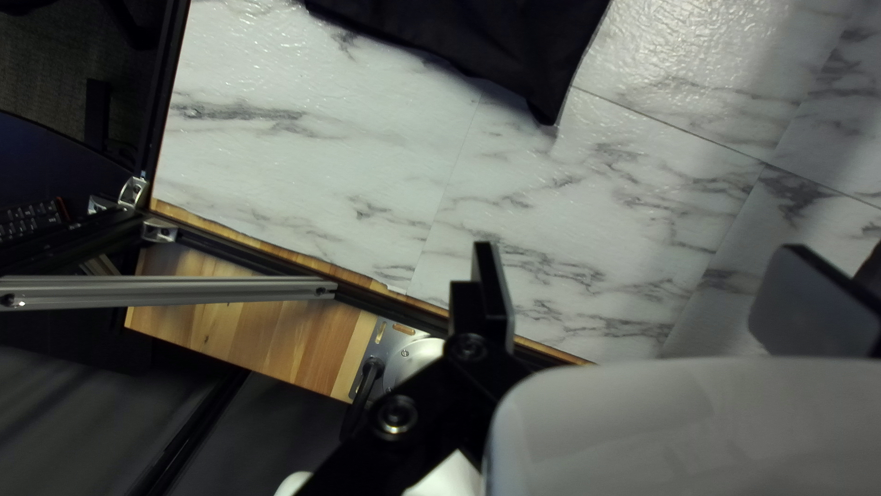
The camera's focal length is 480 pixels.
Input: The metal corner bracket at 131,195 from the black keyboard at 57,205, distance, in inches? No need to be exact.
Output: about 12 inches
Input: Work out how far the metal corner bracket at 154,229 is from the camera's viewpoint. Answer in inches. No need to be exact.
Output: about 21 inches
